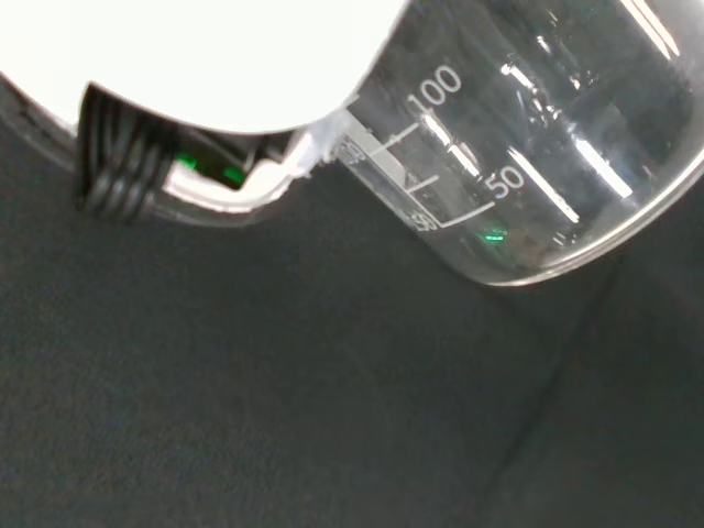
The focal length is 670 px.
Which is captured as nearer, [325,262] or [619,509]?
[325,262]

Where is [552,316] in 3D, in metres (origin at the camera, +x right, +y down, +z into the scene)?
(0.097, 0.025, 0.332)

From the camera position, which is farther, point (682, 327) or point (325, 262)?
point (682, 327)

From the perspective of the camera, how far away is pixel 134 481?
0.260 m

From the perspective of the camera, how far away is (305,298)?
0.915 ft

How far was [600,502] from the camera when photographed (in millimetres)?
359

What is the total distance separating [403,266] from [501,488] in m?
0.126

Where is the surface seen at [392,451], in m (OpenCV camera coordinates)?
(0.017, 0.084, 0.304)

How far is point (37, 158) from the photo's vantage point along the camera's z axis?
233 mm

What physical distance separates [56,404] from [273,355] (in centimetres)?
8.1

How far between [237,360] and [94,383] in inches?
2.09

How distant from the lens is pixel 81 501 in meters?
0.253

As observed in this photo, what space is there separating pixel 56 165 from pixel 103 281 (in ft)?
0.143

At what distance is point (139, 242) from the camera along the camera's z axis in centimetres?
25.0

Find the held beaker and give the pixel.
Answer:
[528, 132]

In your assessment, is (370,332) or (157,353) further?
(370,332)

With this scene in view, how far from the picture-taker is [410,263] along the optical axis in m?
0.297

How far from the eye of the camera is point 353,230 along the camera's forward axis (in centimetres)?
28.4
